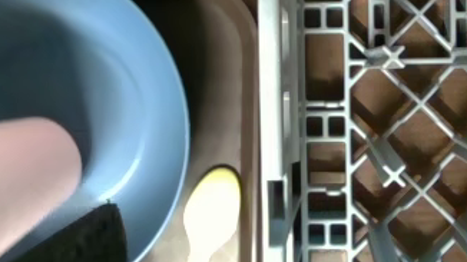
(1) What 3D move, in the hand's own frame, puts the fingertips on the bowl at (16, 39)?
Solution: 0.186 m left, then 0.034 m down, then 0.208 m forward
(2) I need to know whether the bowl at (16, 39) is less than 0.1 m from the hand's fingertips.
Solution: Nope
